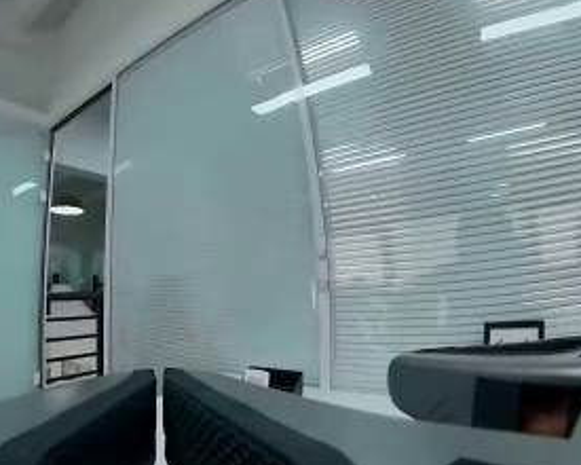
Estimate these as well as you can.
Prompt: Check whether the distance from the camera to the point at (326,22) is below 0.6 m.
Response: no

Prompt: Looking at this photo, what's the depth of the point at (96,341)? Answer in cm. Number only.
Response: 251.5

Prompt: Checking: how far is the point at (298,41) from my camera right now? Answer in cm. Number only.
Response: 120.9

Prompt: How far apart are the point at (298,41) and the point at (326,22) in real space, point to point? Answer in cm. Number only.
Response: 13.1

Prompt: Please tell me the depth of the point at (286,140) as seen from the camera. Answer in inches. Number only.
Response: 47.5

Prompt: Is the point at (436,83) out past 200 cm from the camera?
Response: no

